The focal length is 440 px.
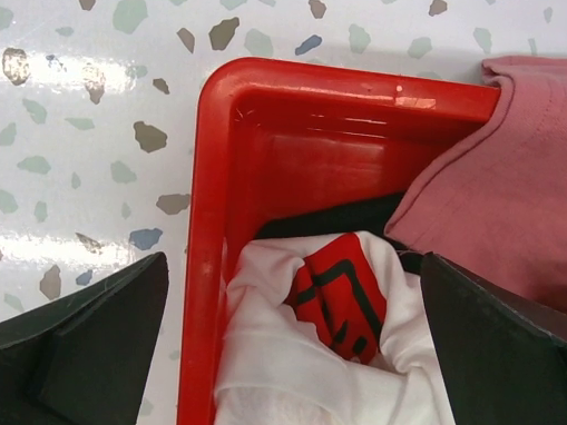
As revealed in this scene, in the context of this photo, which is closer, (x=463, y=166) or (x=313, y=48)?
(x=463, y=166)

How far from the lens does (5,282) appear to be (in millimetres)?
250

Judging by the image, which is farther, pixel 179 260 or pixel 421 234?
pixel 179 260

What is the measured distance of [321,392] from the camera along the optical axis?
199 millimetres

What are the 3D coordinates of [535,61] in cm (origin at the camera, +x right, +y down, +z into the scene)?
(13.4, -8.0, 22.6)

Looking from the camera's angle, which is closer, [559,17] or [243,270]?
[243,270]

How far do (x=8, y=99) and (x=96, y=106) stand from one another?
0.151 ft

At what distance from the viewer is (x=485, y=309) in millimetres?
99

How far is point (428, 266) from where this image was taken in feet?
0.468

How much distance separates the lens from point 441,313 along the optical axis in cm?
12.9

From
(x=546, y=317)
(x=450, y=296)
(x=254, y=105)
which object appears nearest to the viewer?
(x=546, y=317)

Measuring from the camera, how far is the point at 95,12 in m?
0.231

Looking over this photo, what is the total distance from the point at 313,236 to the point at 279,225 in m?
0.020

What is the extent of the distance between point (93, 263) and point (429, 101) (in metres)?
0.197

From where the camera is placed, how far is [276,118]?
0.213 metres

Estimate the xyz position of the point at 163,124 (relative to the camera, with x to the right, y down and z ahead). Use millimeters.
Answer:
(-65, -48, 241)

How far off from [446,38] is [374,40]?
40mm

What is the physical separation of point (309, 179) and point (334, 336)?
0.088 m

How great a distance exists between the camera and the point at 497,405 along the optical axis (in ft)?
0.303

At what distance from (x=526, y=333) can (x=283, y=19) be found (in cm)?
20.5

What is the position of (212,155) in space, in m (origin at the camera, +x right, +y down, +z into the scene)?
(-0.027, -0.022, 0.168)

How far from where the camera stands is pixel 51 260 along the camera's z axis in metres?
0.249

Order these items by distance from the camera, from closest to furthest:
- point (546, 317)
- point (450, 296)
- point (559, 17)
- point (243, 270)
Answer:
point (546, 317), point (450, 296), point (243, 270), point (559, 17)
